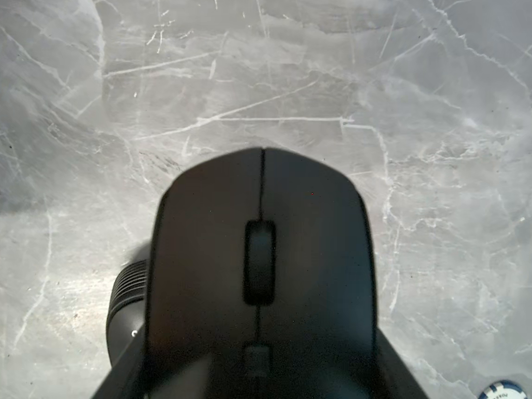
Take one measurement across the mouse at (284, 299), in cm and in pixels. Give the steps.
True size ≈ 5.2 cm
Edge pixels: (145, 299), (376, 299)
Apparent size = 376 - 145 = 231 px
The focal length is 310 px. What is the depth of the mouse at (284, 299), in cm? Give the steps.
Distance = focal length * true size / apparent size = 310 * 5.2 / 231 = 7.0 cm
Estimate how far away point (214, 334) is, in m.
0.068
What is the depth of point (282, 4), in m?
0.194
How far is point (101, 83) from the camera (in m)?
0.190
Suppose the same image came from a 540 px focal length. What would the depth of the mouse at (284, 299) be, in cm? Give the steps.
Distance = focal length * true size / apparent size = 540 * 5.2 / 231 = 12.2 cm
